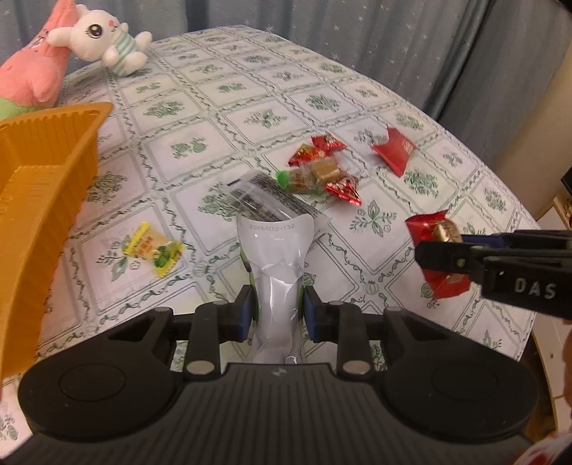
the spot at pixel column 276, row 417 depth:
45 millimeters
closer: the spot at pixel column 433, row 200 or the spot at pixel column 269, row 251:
the spot at pixel column 269, row 251
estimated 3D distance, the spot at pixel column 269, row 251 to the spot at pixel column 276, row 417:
108 millimeters
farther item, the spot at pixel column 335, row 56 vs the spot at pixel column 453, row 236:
the spot at pixel column 335, row 56
